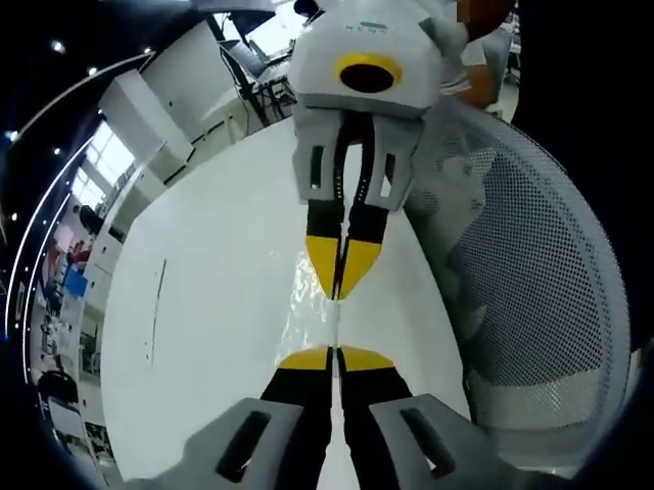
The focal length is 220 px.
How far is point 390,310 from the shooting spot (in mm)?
242

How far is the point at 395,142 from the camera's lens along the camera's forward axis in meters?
0.122

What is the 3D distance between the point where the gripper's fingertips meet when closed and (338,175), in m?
0.101

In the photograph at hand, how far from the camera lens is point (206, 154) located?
261.7 centimetres

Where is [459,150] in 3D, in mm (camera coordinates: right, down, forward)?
(149, -113, 206)

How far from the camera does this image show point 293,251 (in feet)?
1.090

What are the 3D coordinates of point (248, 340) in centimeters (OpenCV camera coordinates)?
(-12.1, 13.6, 27.8)

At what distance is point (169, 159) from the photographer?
2588mm

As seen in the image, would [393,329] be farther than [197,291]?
No

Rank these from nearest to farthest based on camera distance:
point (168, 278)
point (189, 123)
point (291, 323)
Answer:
point (291, 323) → point (168, 278) → point (189, 123)

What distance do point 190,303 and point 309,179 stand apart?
14.74 inches

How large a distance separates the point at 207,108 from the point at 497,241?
4.495 meters

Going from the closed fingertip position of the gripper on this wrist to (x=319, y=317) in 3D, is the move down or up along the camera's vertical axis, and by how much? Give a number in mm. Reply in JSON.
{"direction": "down", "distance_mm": 40}

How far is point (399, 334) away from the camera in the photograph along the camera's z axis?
0.740 feet

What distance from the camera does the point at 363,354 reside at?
0.330 ft

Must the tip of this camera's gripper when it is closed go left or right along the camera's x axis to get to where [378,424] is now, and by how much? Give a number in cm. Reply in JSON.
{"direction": "right", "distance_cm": 1.7}

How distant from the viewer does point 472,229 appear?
8.38 inches

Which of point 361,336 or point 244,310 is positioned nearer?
point 361,336

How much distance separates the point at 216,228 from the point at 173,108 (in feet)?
14.284

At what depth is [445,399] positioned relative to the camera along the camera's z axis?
0.168 meters

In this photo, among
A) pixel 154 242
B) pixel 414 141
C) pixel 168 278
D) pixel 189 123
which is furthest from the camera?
pixel 189 123

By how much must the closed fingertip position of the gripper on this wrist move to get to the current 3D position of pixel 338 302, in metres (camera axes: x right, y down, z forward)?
(0.010, 0.019, 0.140)

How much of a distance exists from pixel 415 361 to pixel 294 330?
0.510 feet

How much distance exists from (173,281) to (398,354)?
1.606 ft

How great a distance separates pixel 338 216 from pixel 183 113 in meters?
4.612

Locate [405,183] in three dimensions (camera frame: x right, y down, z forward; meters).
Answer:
(0.047, -0.041, 0.132)
